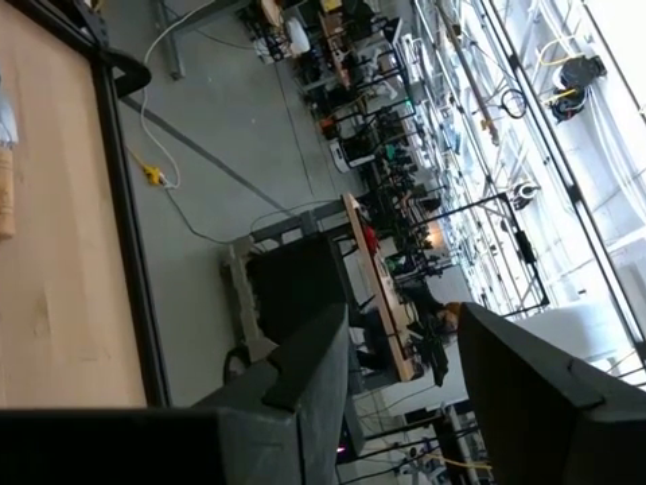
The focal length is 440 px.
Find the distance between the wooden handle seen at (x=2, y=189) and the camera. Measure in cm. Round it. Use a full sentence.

In camera coordinates, the wooden handle seen at (x=2, y=189) has a depth of 43 centimeters.

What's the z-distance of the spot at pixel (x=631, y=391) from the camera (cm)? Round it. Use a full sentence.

The camera sees the spot at pixel (x=631, y=391) at a depth of 6 centimeters.

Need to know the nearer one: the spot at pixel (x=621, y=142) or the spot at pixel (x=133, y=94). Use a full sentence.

Depth-wise, of the spot at pixel (x=621, y=142) and the spot at pixel (x=133, y=94), the nearer is the spot at pixel (x=133, y=94).

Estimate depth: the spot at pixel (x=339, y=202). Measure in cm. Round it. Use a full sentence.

The camera sees the spot at pixel (x=339, y=202) at a depth of 298 centimeters.

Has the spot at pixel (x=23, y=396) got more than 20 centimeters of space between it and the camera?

yes

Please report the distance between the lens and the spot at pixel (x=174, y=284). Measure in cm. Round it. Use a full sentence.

Along the camera's viewing axis, the spot at pixel (x=174, y=284) is 218 centimeters out.

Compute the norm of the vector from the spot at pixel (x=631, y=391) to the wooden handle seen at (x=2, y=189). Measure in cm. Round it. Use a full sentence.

Measured in 3D, the distance from the spot at pixel (x=631, y=391) to the wooden handle seen at (x=2, y=189) is 51 centimeters.

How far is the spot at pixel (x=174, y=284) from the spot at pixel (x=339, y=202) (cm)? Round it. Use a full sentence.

Between the spot at pixel (x=174, y=284) and the spot at pixel (x=339, y=202), the distance is 126 centimeters.

